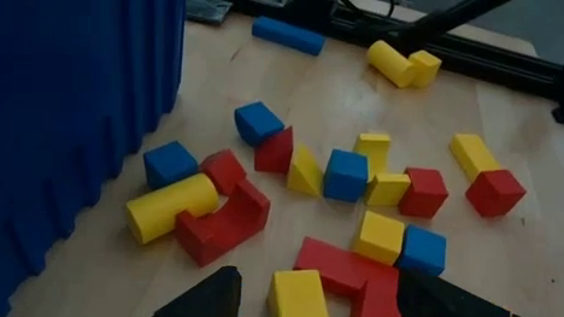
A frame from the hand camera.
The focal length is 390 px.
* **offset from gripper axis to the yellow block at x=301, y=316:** 0.1 cm to the left / 7.7 cm down
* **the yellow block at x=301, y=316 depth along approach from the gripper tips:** 9.8 cm
